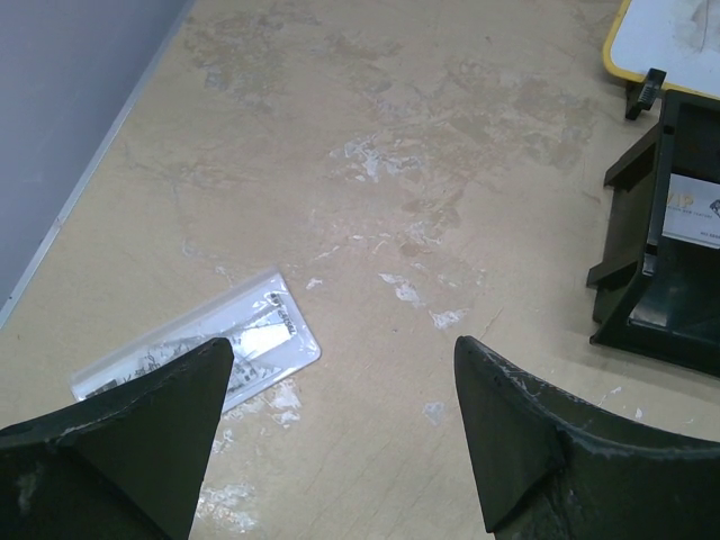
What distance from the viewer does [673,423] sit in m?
0.317

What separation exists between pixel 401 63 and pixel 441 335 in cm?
25.2

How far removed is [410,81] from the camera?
397mm

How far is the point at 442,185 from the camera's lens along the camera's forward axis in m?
0.369

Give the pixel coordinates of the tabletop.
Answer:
(450, 136)

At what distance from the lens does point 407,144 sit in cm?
37.9

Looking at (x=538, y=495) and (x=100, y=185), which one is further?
(x=100, y=185)

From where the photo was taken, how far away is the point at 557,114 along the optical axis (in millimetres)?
386

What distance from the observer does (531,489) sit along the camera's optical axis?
0.275 feet

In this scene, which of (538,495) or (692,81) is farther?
(692,81)

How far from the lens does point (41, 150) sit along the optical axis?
1.180ft

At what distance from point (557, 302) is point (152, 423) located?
318 millimetres

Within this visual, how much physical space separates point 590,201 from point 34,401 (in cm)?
46.6

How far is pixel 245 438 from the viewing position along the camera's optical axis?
1.045 ft

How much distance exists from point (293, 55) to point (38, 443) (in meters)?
0.413

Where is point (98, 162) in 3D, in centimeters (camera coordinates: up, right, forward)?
(9.8, -23.4, 38.0)

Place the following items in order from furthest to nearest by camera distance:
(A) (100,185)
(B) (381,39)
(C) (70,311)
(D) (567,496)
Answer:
(B) (381,39), (A) (100,185), (C) (70,311), (D) (567,496)

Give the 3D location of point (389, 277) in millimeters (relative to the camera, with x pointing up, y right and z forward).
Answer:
(-3, 19, 349)
